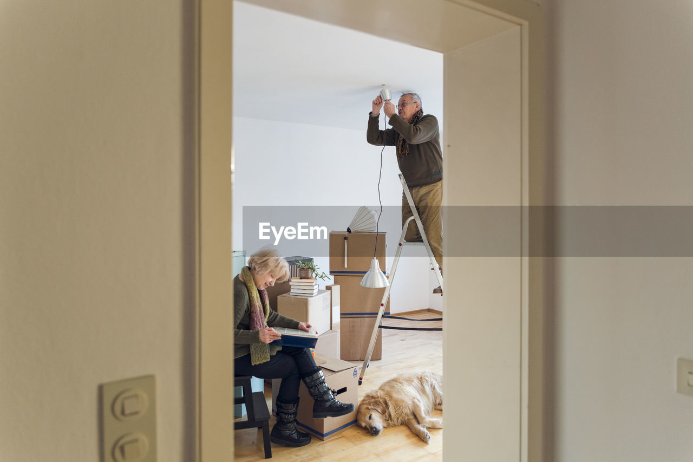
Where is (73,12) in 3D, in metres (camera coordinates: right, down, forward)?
(-0.38, -0.31, 0.64)

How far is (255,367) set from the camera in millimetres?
2691

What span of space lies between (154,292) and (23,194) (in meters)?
0.22

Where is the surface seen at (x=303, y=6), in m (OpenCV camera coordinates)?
(-0.10, -0.52, 1.07)

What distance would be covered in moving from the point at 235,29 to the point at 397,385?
2495 mm

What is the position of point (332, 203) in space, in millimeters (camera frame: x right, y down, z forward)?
(-171, -342, 5699)

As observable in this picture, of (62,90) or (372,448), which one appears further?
(372,448)

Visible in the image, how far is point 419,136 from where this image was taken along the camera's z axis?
3002mm

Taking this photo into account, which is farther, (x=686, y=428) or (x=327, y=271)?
(x=327, y=271)

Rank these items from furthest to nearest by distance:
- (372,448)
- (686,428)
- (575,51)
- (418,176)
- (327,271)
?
1. (327,271)
2. (418,176)
3. (372,448)
4. (575,51)
5. (686,428)

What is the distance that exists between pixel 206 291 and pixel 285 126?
473 centimetres

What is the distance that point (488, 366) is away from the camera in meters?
1.32

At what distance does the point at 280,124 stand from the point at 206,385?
474 cm

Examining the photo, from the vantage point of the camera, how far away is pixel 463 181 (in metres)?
1.39

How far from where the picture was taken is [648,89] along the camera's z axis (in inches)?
42.0

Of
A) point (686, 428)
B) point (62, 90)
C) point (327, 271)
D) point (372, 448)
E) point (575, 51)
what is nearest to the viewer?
point (62, 90)

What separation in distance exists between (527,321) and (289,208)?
4.28m

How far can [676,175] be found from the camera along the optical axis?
1.02m

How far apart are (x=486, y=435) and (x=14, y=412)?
1.15 metres

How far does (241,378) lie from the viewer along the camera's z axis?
2.62 meters

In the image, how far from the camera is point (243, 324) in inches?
104

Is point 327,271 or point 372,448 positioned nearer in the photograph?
point 372,448

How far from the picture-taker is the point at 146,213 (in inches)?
27.7
